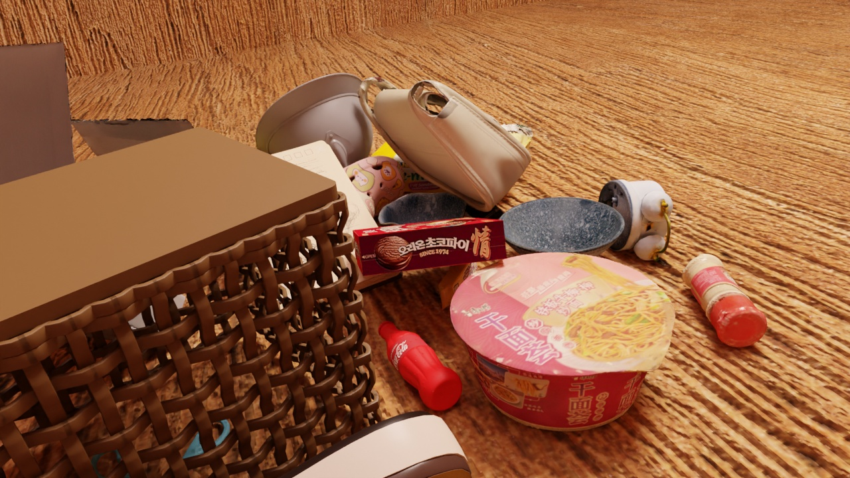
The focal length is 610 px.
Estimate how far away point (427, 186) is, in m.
0.917
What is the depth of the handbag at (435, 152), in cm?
78.3
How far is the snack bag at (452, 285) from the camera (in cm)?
67.6
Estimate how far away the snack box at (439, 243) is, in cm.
62.4
